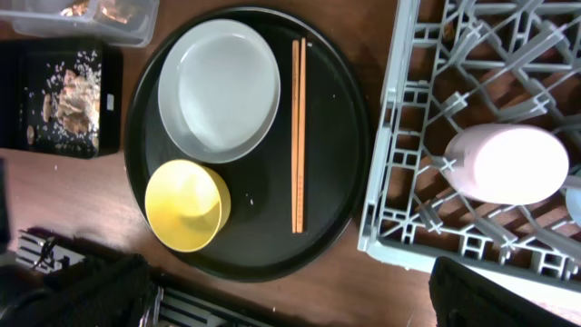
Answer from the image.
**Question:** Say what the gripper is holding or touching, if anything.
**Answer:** Nothing

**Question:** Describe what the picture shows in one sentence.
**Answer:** A black oval tray on a brown wooden surface holds a white oval dish, a yellow cup and a pair of sticks that look like chopsticks, beside a white rack with a pale pink cup in it and some containers at the upper left.

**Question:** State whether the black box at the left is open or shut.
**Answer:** The black box is open, with its contents visible.

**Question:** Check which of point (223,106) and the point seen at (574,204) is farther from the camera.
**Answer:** Point (223,106).

